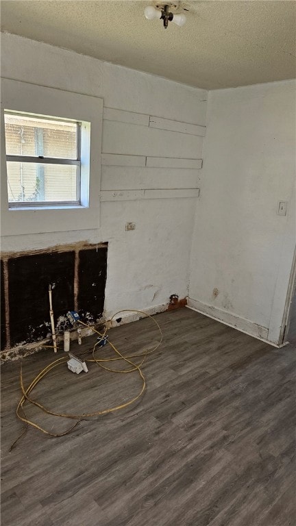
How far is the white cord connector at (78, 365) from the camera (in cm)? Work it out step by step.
Opposite edges: (67, 360), (87, 372)
True span: about 19.4 cm
Span in pixels = sqrt((87 - 67)^2 + (372 - 360)^2) = 23 px
Focal length: about 340 px
Depth = focal length * true span / span in pixels = 340 * 19.4 / 23 = 286.8 cm
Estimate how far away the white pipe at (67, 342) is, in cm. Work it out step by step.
Opposite edges: (66, 330), (66, 352)
True span: about 19.5 cm
Span in pixels = 352 - 330 = 22 px
Depth = focal length * true span / span in pixels = 340 * 19.5 / 22 = 301.4 cm
